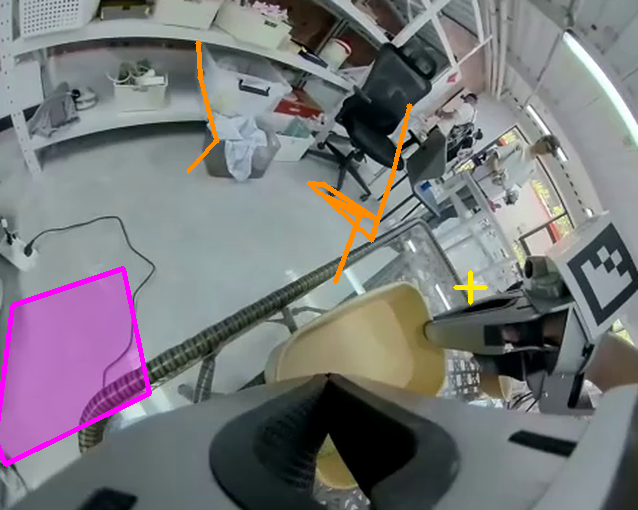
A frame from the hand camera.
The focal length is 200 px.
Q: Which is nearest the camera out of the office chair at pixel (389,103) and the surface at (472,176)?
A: office chair at pixel (389,103)
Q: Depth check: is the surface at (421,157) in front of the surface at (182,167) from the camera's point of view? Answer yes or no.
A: no
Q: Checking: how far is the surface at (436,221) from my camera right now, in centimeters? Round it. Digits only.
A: 208
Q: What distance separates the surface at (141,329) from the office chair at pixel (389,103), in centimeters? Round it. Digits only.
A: 193
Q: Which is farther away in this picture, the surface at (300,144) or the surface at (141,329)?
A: surface at (300,144)
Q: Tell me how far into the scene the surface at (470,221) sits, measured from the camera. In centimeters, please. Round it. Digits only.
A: 135
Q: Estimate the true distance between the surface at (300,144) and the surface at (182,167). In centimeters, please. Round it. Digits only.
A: 75
